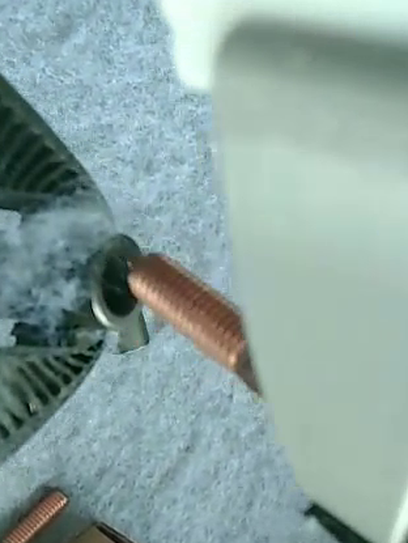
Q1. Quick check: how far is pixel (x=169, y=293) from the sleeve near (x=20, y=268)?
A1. 2.9cm

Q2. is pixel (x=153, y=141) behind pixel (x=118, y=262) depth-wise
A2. Yes

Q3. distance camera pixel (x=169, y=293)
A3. 10.0cm

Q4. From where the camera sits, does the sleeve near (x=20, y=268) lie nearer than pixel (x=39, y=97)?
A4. Yes

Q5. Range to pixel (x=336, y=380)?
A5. 4.2cm

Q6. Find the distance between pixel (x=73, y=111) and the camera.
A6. 23.3cm

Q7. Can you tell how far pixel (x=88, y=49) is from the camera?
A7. 23.6cm

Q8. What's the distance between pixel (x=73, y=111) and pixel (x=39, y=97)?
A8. 1.4cm

